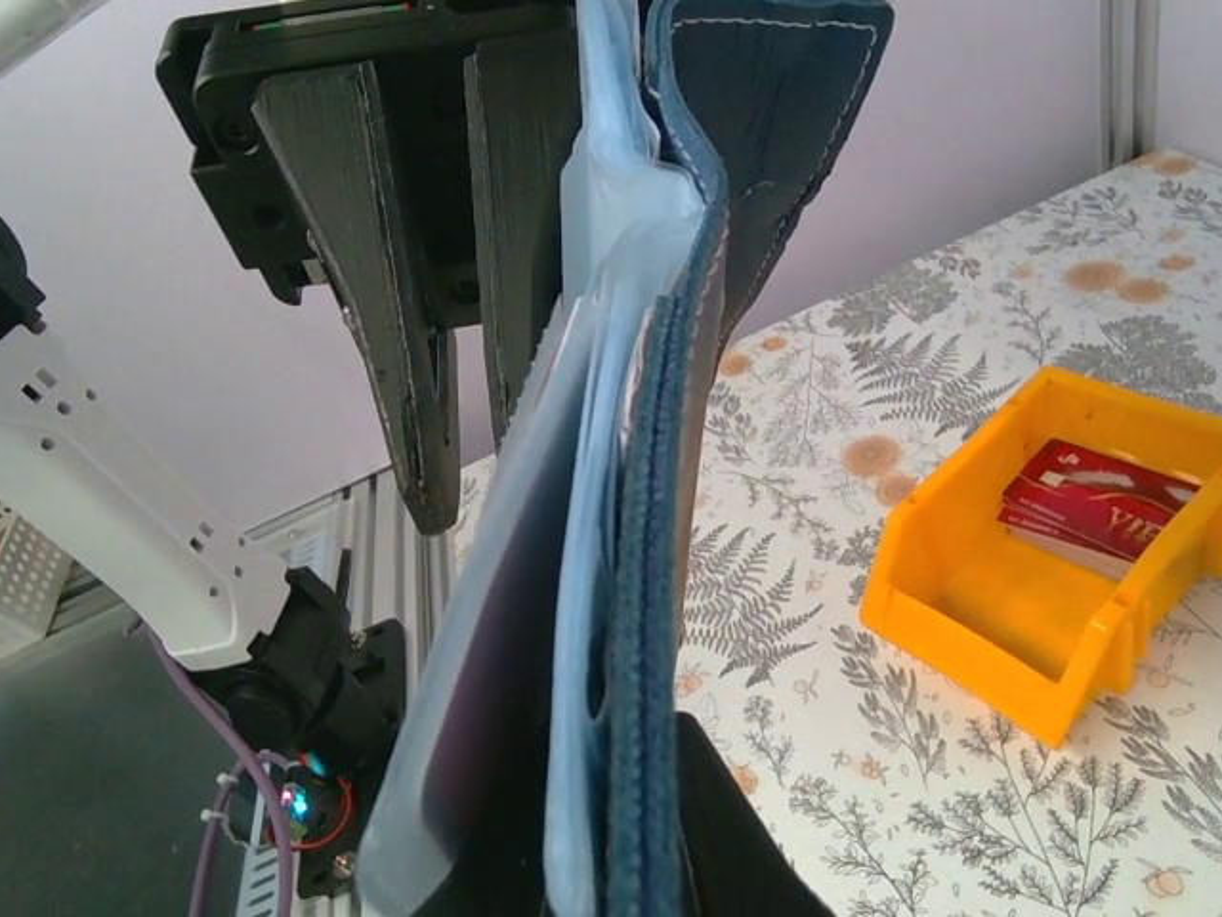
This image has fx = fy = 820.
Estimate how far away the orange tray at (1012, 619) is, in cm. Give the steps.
True size: about 18.3 cm
Opposite edges: (965, 686), (1153, 398)
Apparent size = sqrt((1153 - 965)^2 + (686 - 398)^2) = 344 px
Distance from the camera = focal length * true size / apparent size = 820 * 18.3 / 344 = 43.6 cm
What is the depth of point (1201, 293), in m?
0.575
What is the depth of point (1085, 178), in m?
0.767
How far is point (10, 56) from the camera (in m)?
0.238
